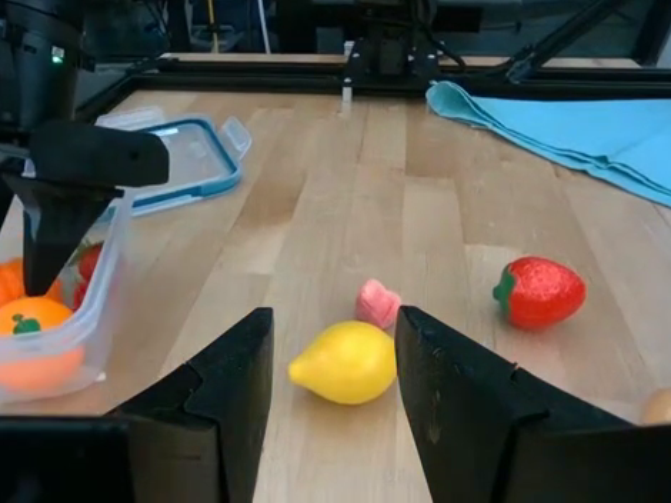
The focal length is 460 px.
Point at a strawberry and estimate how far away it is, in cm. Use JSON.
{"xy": [537, 292], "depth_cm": 26.8}
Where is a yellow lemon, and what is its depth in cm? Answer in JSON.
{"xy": [347, 363], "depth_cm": 23.4}
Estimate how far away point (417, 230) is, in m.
0.377
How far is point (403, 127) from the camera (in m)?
0.530
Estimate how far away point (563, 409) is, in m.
0.061
